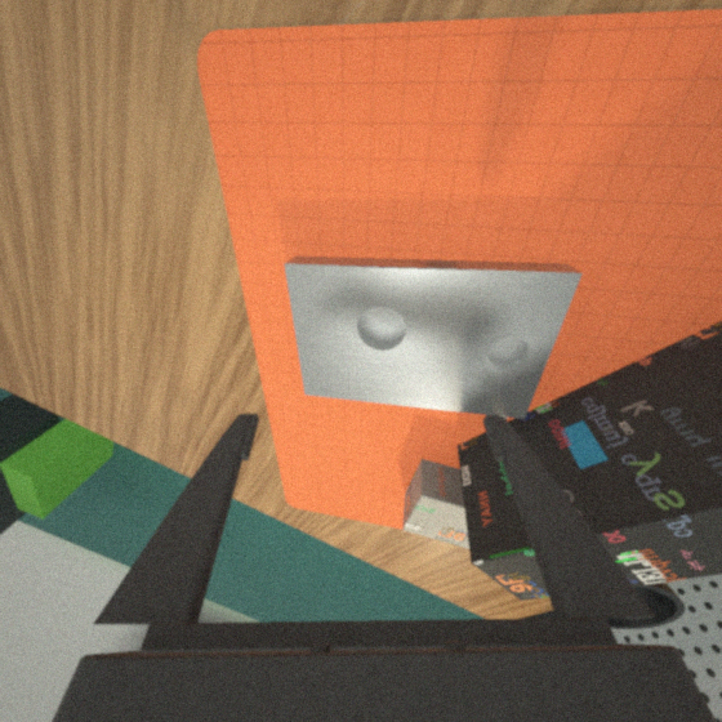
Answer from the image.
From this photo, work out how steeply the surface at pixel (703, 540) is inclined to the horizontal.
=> 0 degrees
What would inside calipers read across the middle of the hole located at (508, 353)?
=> 2.1 centimeters
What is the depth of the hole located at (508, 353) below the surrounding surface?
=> 0.5 centimeters
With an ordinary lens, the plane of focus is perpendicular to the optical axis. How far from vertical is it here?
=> 55 degrees
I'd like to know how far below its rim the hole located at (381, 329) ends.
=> 1.0 centimeters
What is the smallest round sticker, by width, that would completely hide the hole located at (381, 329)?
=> 2.9 centimeters
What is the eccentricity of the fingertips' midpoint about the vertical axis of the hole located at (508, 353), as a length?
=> 7.1 centimeters
